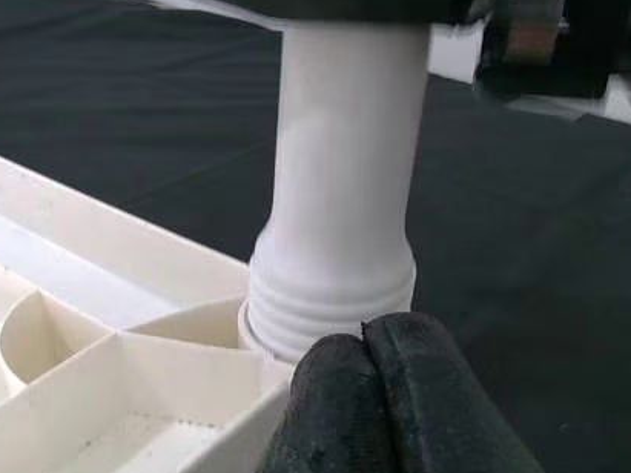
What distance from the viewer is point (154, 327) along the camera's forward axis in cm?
18.6

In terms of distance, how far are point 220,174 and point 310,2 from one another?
236 millimetres

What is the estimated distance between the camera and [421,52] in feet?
0.478

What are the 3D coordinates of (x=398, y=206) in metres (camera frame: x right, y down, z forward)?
(0.022, -0.008, 0.168)

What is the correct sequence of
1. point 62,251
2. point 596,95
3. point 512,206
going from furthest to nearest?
1. point 512,206
2. point 62,251
3. point 596,95

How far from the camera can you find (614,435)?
204mm

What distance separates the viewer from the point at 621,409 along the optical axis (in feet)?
0.705

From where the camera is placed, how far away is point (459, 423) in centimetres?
6.5

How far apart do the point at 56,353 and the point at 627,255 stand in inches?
10.72

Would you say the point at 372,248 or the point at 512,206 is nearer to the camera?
the point at 372,248

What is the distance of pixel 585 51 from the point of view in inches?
5.46

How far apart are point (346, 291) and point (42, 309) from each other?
9.7 cm

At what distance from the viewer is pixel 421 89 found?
6.05 inches

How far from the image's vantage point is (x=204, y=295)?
227mm

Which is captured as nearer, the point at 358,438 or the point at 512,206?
the point at 358,438

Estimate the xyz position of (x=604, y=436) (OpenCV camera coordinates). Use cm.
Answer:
(9.8, 6.8, 20.3)

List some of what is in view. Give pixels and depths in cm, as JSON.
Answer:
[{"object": "leg", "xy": [340, 180], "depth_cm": 15.7}]

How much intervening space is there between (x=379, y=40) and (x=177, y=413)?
0.393 feet
